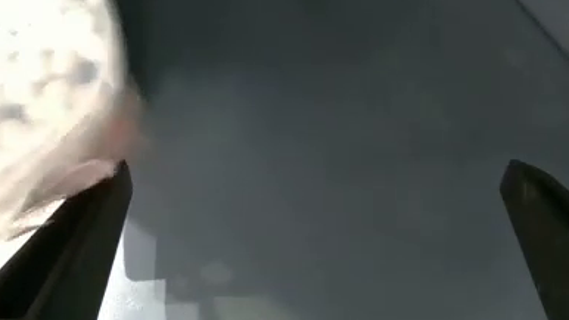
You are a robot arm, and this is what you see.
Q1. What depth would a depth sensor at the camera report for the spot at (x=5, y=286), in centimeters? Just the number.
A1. 8.5

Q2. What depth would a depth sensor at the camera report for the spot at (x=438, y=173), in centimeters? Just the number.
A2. 20.0

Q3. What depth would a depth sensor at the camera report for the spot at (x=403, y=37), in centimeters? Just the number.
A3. 19.5

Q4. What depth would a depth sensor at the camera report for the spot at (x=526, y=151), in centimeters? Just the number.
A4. 20.9

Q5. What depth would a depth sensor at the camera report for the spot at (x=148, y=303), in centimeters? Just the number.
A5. 16.8

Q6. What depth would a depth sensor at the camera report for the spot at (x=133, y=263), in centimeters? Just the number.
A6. 16.7

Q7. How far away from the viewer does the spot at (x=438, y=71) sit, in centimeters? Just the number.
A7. 19.9

